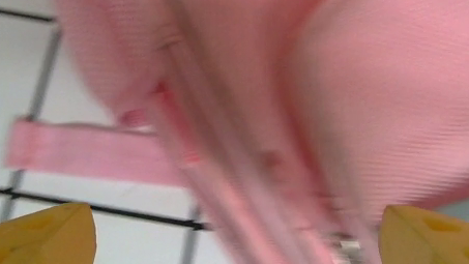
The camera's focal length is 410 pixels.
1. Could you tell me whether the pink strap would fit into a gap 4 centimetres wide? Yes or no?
Yes.
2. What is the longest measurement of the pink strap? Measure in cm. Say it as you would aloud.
Nine centimetres.
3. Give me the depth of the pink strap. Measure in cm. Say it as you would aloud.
Twenty-three centimetres.
